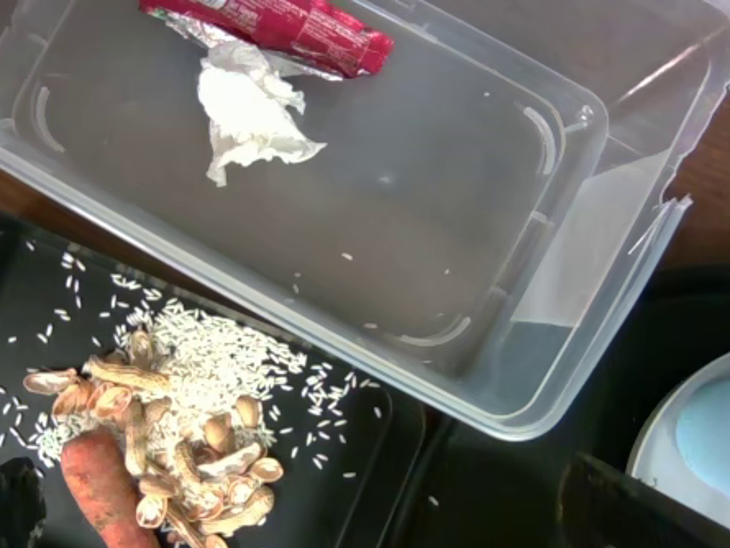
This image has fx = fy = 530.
The TCP must translate sideways to align with the white tissue at (246, 95), by 0.028 meters to the left.
In the gripper's forward direction, the gap from the tips to the red wrapper at (301, 27) measures 0.260 meters.
For the fingertips to be even with the white tissue at (246, 95), the arm must advance 0.205 meters.
To be aimed dead at the red wrapper at (301, 27), I should move in my camera view up.
